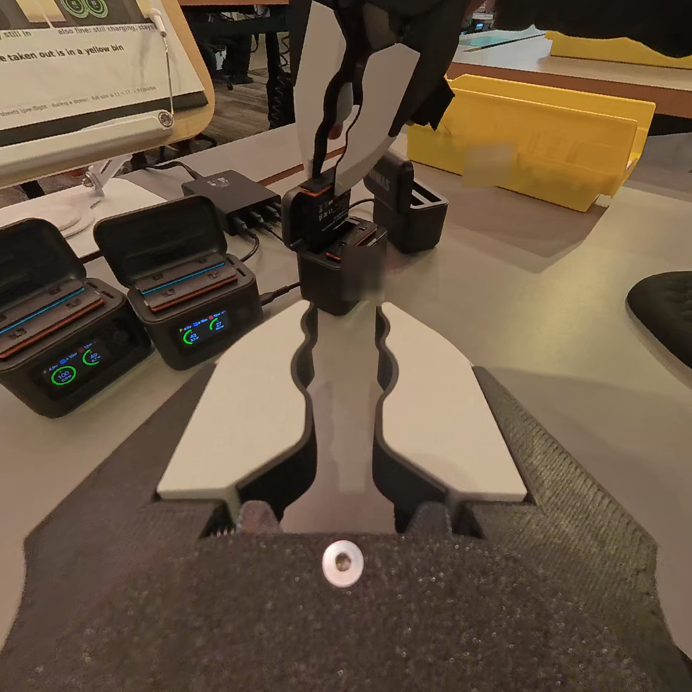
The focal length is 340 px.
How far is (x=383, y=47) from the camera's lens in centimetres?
18.9

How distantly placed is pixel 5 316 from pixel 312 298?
18.8 cm

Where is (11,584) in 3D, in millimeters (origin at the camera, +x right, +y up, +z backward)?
(-150, -106, -159)

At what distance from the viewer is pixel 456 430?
7.6 centimetres

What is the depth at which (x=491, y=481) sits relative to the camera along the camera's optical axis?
0.066 m

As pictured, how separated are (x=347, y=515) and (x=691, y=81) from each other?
0.794 metres

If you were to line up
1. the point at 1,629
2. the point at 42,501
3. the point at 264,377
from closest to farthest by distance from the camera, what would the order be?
the point at 264,377 → the point at 1,629 → the point at 42,501

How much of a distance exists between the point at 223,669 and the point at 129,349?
234 mm

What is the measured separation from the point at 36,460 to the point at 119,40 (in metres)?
0.324

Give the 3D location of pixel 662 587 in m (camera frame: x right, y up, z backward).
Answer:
(0.147, -0.112, -0.161)

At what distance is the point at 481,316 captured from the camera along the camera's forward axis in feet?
0.924

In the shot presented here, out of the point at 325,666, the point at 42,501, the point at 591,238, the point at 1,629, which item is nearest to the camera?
the point at 325,666

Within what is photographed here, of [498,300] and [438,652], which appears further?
[498,300]

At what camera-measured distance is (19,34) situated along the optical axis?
22.7 centimetres

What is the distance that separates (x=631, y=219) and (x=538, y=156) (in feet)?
0.449

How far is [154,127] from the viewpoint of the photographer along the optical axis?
0.278 metres

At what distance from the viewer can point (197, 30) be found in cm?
142.5

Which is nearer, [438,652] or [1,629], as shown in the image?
[438,652]

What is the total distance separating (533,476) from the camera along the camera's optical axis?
0.067m

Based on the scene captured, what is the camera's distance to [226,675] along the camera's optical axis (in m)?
0.041

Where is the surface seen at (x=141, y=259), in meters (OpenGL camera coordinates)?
(-0.140, 0.060, -0.231)

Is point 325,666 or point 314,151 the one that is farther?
point 314,151

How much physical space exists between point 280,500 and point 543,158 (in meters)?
0.488
